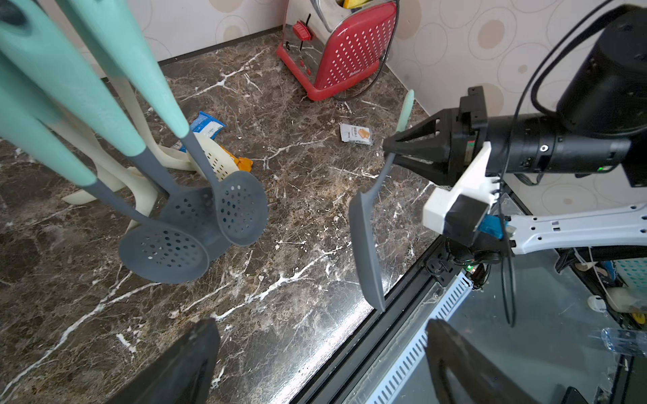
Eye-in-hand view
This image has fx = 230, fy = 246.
- Find the distance between the spot at (x=480, y=311) and the camera. Answer in a sentence.
- It's 53.6 cm away.
- So how far away from us is the spot at (x=53, y=95) in this picture? Tell me briefly.
- Depth: 10.3 cm.
- The spot at (x=301, y=48) is how far from the camera? Tell me briefly.
- 54.2 cm, roughly.
- Which one is farther, camera-wise: the spot at (x=431, y=280) or the spot at (x=517, y=258)? Answer in a sentence.
- The spot at (x=517, y=258) lies farther out.
- Given the spot at (x=405, y=213) and the spot at (x=76, y=242), return the one farther from the camera. Answer in a sentence.
- My answer is the spot at (x=405, y=213).
